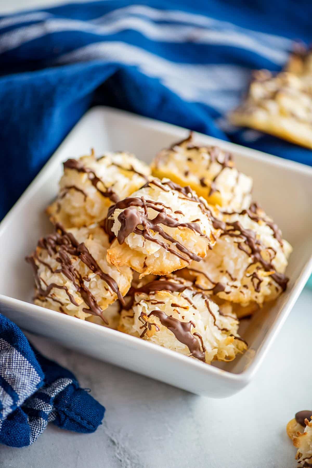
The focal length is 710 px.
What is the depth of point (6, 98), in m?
0.377
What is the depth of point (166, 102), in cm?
39.8
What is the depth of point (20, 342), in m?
0.295
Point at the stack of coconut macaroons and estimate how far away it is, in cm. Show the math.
Location: (161, 249)
Opposite edges: (54, 228), (283, 273)
Size in pixels = √((283 - 54)² + (273 - 228)²) = 233 px
Physical size ≈ 10.0 cm
Depth = focal length · physical size / size in pixels = 710 · 10.0 / 233 = 30.5 cm
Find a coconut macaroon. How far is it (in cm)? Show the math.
Location: (182, 321)
Opposite edges: (133, 300), (246, 347)
Size in pixels = √((246 - 133)² + (347 - 300)²) = 122 px
Physical size ≈ 5.1 cm
Depth = focal length · physical size / size in pixels = 710 · 5.1 / 122 = 29.7 cm
